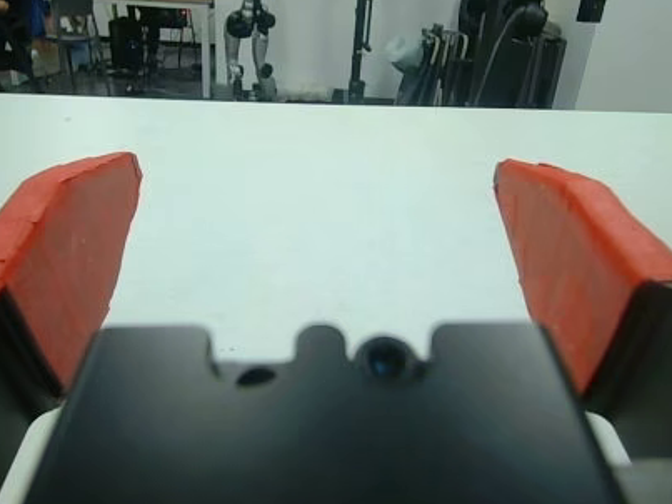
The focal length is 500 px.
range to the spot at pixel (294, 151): 48.7 cm
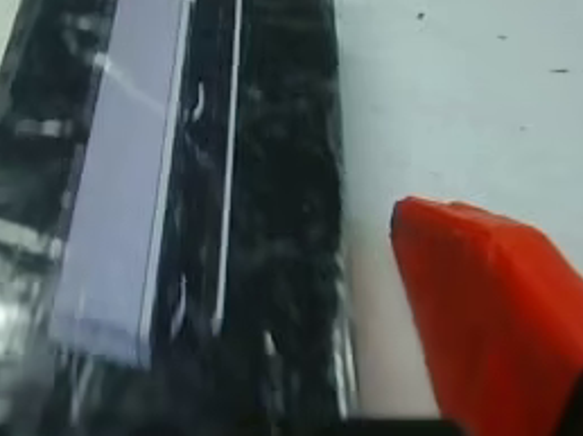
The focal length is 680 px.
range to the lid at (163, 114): 11.8 cm
